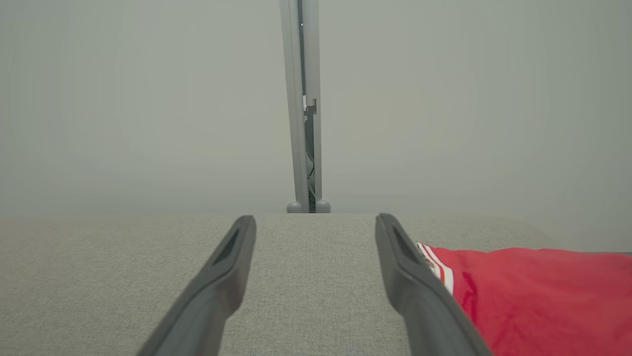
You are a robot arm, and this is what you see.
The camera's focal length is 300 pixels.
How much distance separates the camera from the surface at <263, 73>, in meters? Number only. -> 0.67
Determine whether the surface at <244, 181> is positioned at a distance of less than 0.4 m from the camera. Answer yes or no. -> No.
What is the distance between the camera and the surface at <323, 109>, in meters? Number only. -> 0.70
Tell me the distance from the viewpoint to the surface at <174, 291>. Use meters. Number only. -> 0.31
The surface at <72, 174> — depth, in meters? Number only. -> 0.77
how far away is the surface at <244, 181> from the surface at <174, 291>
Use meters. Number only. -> 0.47
